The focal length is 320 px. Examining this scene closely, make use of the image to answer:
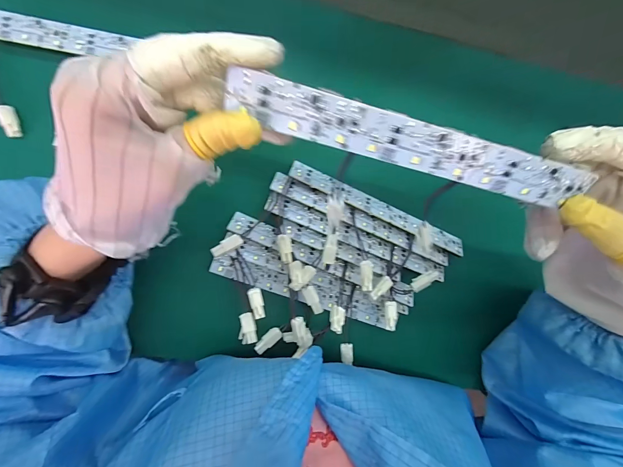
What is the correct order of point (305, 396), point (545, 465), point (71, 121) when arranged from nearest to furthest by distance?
point (71, 121) → point (305, 396) → point (545, 465)

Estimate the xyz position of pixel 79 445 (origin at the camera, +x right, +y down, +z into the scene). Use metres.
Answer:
(-0.147, 0.134, 0.209)

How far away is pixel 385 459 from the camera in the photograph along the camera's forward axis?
0.184 meters

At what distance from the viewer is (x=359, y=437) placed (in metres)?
0.197

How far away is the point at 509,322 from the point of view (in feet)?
1.107

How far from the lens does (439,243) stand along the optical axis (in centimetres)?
32.8

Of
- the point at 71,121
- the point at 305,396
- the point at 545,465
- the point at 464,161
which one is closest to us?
the point at 71,121

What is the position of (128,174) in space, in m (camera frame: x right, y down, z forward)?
(-0.082, -0.027, 0.148)

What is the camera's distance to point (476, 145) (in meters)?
0.158

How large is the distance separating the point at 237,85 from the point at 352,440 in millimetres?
209

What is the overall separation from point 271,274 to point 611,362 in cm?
26.0

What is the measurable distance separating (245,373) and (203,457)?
0.055m

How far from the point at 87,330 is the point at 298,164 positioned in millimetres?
213

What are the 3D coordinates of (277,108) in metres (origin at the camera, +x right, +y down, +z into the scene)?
(-0.016, -0.058, 0.151)

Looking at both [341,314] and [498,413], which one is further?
[498,413]

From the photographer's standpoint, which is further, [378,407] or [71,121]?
[378,407]

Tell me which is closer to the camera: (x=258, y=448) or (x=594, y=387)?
(x=258, y=448)

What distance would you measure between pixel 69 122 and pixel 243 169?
217 mm

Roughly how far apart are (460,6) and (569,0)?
131 millimetres

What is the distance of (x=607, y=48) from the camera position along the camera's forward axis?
290 mm

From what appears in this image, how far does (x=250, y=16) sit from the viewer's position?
327 mm

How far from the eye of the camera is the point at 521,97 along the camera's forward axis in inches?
13.82

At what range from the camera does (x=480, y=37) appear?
1.300 feet
